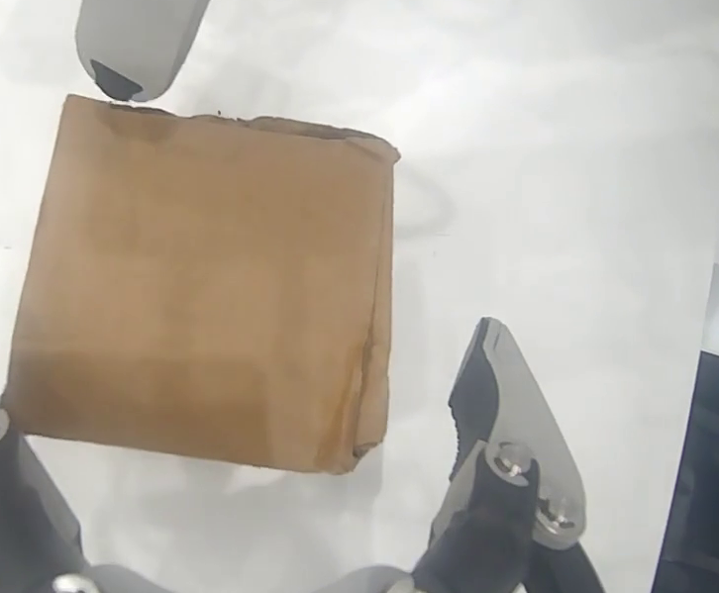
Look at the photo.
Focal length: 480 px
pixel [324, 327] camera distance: 11.6 cm
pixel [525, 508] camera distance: 8.2 cm
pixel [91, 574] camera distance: 5.6 cm
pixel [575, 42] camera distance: 25.2 cm
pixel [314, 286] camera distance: 11.7 cm
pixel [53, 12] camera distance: 19.1 cm
